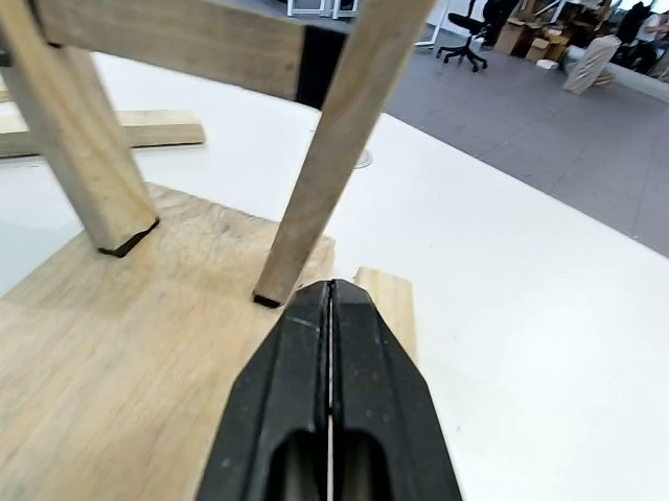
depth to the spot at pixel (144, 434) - 12 cm.
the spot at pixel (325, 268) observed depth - 21 cm.
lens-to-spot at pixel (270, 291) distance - 16 cm.
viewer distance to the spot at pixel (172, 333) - 15 cm.
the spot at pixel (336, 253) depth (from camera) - 23 cm.
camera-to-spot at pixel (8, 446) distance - 12 cm.
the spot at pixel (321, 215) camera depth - 13 cm.
